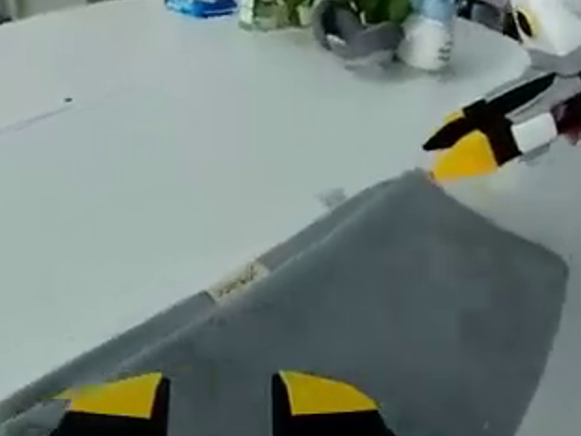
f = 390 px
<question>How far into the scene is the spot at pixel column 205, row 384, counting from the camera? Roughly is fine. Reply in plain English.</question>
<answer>18 centimeters or so.</answer>
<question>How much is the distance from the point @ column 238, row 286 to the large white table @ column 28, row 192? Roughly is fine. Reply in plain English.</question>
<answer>19 centimeters or so.</answer>
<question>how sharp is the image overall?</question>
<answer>a bit soft and blurry</answer>
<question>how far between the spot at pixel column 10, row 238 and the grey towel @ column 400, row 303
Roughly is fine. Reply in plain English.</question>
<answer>I get 27 centimeters.</answer>
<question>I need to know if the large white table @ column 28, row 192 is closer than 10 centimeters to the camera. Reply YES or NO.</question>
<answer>NO.</answer>
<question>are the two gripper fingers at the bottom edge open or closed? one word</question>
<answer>open</answer>
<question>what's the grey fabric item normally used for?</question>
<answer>drying or wiping things</answer>
